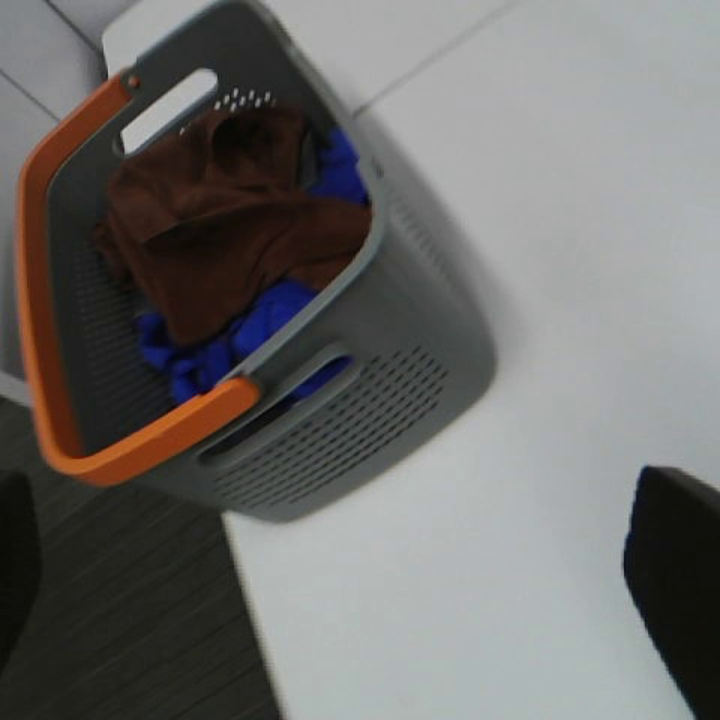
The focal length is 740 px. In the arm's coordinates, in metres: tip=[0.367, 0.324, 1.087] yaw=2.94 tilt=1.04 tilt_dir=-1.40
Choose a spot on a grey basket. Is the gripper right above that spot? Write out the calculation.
Grey basket: at (434, 338)
Spot straight below the gripper: (686, 715)
Error right in the image ≈ -0.081 m
Error up in the image ≈ 0.200 m
Image right, in the arm's axes = (cos(yaw), sin(yaw)) = (cos(2.94), sin(2.94)) = (-0.980, 0.200)
Image up, in the arm's axes = (-sin(yaw), cos(yaw)) = (-0.200, -0.980)
Move = error right × image right + error up × image up = -0.081 × (-0.980, 0.200) + 0.200 × (-0.200, -0.980) = (0.039, -0.212) m
Target = tip + move = (0.367, 0.324) + (0.039, -0.212) = (0.406, 0.112) m
Length of the move = √(0.039² + (-0.212)²) = 0.216 m
Lined up (within 0.02 m)? 0.216 ≥ 0.02, so no
